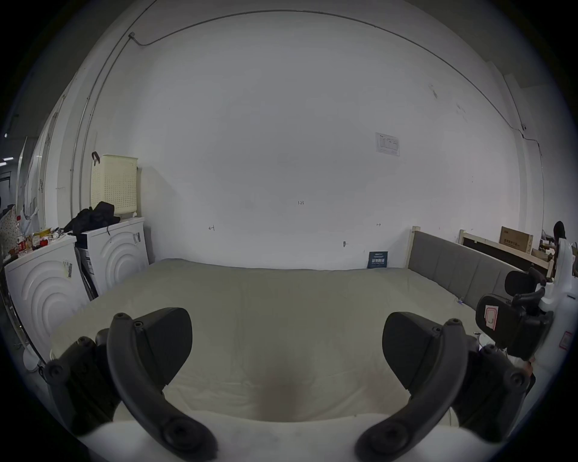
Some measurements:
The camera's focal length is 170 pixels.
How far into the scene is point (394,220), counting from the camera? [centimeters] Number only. 118.6
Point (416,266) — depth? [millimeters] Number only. 1041
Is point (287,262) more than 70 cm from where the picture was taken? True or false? True.
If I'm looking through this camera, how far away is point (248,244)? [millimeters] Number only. 1191
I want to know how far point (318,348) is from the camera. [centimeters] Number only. 48.8
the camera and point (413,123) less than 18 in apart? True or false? False.
